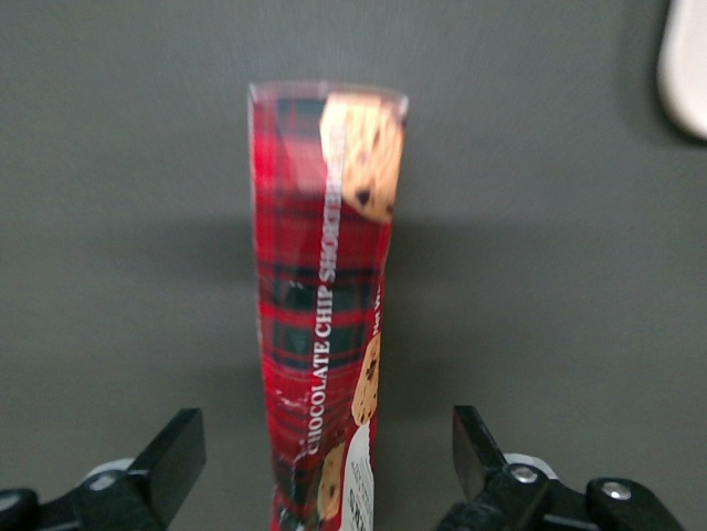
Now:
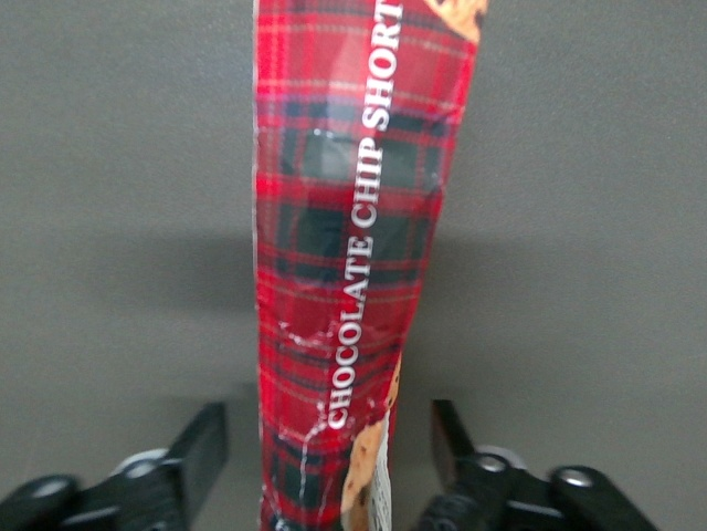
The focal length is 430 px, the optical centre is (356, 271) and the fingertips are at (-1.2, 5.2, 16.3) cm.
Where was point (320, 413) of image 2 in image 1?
[301, 446]
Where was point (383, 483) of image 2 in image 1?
[365, 476]
